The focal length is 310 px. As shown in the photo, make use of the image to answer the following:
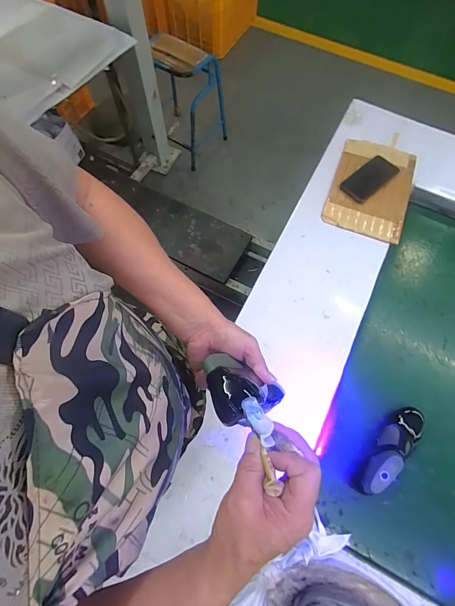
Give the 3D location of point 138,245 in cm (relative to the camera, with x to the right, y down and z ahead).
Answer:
(-11.5, -7.5, 40.7)

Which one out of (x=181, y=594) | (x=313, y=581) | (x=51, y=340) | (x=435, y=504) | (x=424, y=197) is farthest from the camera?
(x=424, y=197)

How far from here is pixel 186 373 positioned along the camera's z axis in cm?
61.1

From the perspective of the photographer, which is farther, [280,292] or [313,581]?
[280,292]

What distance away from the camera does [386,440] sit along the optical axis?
602 millimetres

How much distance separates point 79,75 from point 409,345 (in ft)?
4.63

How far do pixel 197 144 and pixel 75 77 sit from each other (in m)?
1.02

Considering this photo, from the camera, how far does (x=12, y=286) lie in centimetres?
17.9

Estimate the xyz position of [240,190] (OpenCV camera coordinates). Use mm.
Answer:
(82, -716, 2002)

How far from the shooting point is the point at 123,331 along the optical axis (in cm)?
29.6

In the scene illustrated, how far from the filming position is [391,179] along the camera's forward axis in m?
0.83

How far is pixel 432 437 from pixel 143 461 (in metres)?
0.64

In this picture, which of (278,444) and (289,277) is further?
(289,277)

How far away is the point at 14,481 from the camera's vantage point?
182 mm

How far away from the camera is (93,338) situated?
230mm

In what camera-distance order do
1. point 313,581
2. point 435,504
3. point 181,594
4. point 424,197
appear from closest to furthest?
point 181,594, point 313,581, point 435,504, point 424,197

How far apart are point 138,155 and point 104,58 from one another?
909mm

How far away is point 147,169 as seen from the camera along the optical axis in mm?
1900

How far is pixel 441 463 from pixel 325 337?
34.0 cm

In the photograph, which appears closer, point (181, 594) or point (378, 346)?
point (181, 594)

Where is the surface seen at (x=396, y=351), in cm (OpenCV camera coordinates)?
(38.8, 11.0, 71.9)

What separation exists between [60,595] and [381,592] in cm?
55.6

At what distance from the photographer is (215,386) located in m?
0.35
